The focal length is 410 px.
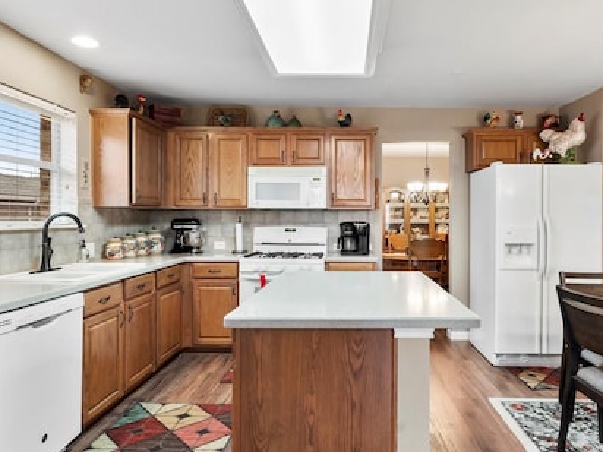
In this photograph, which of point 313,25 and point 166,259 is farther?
point 166,259

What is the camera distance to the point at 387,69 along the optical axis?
10.4 ft

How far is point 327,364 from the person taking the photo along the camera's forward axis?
5.07ft

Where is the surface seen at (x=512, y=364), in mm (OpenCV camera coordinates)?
(1860, 1213, 3423)

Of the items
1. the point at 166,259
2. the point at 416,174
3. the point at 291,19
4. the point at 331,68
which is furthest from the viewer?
the point at 416,174

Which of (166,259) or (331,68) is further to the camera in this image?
(166,259)

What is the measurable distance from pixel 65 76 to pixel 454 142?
3589 mm

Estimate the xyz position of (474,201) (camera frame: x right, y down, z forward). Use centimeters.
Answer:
(177, -26, 399)

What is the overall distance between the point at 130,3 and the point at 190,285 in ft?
7.74

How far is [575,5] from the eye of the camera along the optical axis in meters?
2.10

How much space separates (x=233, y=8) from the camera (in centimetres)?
234

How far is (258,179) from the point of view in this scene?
4108 millimetres

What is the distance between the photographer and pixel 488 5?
7.06 feet

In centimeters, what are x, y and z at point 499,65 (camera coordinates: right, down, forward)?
(153, -124, 299)

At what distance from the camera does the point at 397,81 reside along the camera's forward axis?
3459mm

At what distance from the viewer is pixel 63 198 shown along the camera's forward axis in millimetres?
3363

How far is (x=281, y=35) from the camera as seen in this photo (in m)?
1.71

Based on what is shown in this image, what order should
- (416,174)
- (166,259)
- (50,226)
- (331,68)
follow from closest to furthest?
(331,68) → (50,226) → (166,259) → (416,174)

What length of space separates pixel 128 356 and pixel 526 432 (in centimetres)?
263

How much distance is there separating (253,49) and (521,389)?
3145 millimetres

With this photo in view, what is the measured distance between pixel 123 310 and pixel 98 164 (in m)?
1.41

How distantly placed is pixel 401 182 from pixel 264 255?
6281 mm

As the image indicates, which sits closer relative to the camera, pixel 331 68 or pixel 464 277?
pixel 331 68
